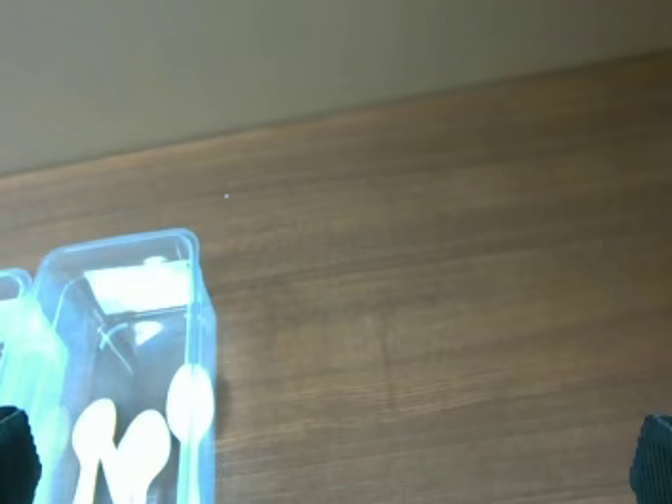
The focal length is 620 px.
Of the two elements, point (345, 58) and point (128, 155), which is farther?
point (128, 155)

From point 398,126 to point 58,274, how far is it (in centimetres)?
39.4

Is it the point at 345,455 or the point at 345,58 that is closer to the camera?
the point at 345,455

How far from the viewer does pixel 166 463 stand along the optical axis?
1.585 feet

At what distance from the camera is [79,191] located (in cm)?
69.1

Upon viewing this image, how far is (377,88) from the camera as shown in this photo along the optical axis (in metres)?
0.714

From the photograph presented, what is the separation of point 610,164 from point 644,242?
0.104 metres

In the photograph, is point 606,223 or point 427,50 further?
point 427,50

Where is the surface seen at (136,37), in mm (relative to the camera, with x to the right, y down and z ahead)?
(-202, -218, 610)

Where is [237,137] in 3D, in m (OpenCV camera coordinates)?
(-0.116, -0.135, 0.720)

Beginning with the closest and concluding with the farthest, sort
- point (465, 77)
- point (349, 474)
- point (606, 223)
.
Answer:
1. point (349, 474)
2. point (606, 223)
3. point (465, 77)

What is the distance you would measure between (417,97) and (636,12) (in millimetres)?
266

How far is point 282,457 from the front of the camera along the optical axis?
1.570 ft

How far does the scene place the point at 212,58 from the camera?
644 millimetres

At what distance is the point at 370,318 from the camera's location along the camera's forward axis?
548mm

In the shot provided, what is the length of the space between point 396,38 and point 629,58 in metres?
0.300

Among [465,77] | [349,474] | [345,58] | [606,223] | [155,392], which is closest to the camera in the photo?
[349,474]

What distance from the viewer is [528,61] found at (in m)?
0.720

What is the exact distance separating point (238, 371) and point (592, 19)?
0.548 m

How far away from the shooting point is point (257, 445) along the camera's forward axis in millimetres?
486

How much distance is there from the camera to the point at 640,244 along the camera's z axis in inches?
22.29

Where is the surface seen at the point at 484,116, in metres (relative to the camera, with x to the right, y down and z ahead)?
(0.170, -0.155, 0.699)

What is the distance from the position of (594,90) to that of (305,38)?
34.2cm
